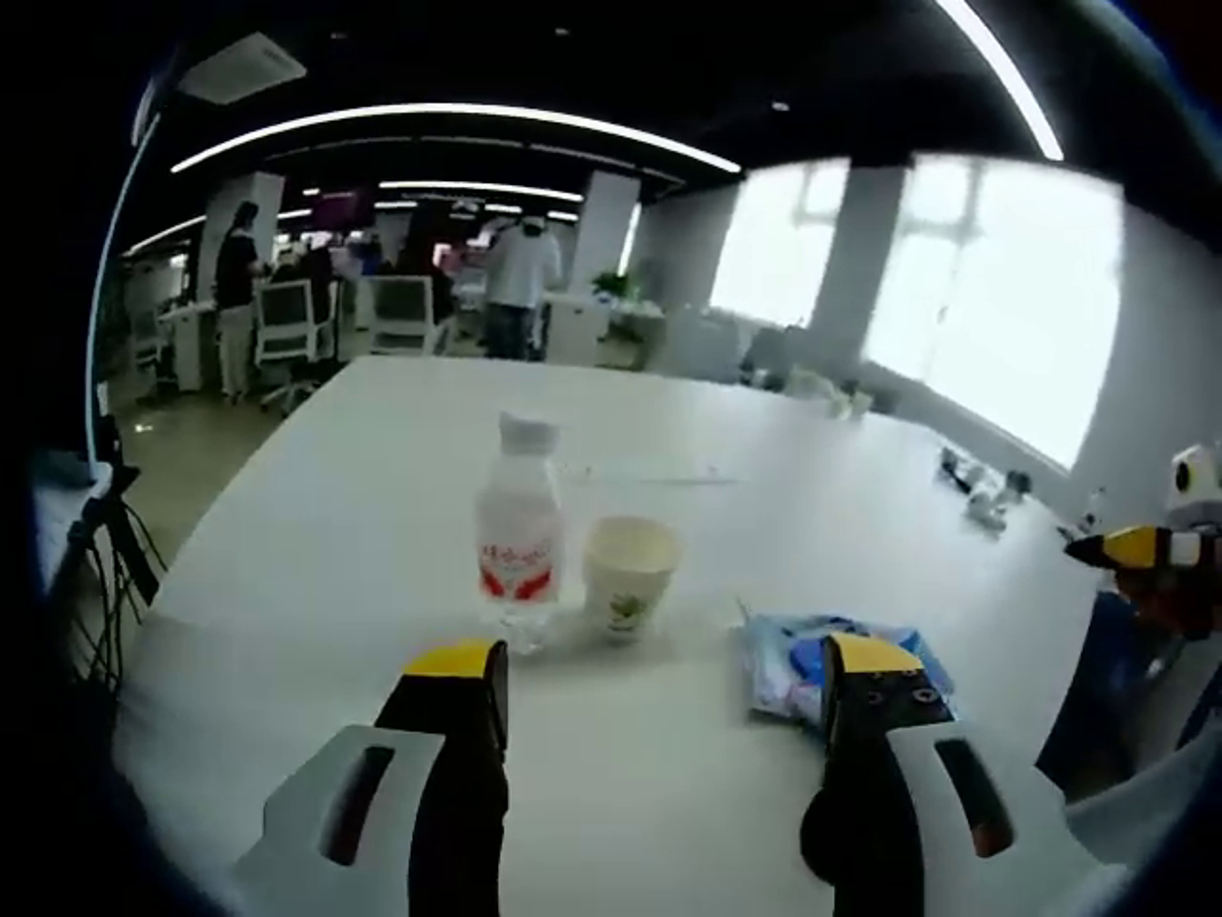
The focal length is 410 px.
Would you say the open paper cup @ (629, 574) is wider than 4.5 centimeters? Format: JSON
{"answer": true}

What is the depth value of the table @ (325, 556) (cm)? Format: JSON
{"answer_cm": 28.0}

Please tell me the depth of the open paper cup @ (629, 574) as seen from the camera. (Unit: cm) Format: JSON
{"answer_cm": 25.9}

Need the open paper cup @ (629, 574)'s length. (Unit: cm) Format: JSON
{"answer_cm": 9.1}

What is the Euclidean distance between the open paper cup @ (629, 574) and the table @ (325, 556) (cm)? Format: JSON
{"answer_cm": 28.8}

